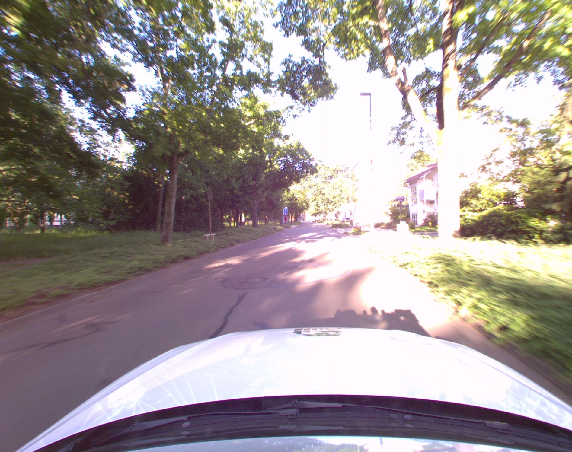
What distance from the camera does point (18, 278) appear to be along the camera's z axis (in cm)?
668

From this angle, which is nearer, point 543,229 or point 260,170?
point 543,229

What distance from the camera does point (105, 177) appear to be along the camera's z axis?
20571 millimetres

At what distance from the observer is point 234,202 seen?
36.0 m

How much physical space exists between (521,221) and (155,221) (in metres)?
26.6

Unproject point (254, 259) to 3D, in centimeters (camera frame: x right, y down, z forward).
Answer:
(-113, 127, 1141)

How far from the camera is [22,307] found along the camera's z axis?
5618 millimetres

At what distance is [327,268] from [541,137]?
12.5m

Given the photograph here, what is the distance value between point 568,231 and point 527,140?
8628 mm

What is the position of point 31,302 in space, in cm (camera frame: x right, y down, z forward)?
(-452, 134, 579)

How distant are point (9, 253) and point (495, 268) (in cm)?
1698

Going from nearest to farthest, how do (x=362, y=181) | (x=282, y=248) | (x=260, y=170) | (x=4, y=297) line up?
(x=4, y=297), (x=282, y=248), (x=260, y=170), (x=362, y=181)

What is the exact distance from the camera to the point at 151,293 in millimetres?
6919

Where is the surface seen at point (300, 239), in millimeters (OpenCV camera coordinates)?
(1203, 952, 21957)

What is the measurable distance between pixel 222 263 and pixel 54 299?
5.21 m

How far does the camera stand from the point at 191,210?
27538 mm

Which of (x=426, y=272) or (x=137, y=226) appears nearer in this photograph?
(x=426, y=272)

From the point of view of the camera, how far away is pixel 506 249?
489cm

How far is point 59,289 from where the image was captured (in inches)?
250

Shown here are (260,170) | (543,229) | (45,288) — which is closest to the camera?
(45,288)

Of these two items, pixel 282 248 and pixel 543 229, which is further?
pixel 282 248

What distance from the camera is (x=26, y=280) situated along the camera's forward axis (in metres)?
6.83

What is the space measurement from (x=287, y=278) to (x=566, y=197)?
349 inches
